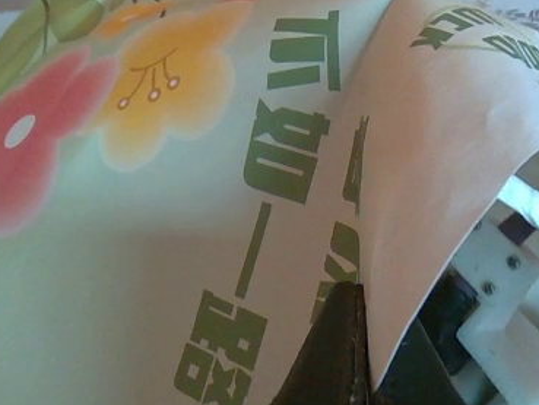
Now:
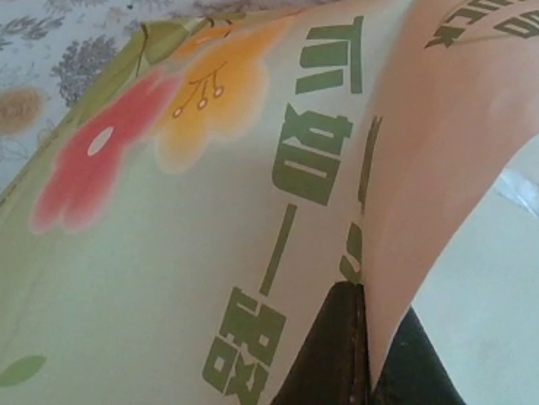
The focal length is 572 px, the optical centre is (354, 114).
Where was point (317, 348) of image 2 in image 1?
on the gripper
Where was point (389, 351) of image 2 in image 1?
on the gripper
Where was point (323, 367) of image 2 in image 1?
on the gripper
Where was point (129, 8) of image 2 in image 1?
out of view
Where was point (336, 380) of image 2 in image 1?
on the gripper
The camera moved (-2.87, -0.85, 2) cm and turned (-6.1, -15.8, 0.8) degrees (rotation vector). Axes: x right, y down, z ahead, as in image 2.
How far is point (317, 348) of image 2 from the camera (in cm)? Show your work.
Match in image 1: it moves with the camera, so can't triangulate
Depth by eye ≈ 6.9 cm
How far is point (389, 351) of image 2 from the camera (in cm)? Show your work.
Match in image 1: it moves with the camera, so can't triangulate
Depth by eye ≈ 6.8 cm
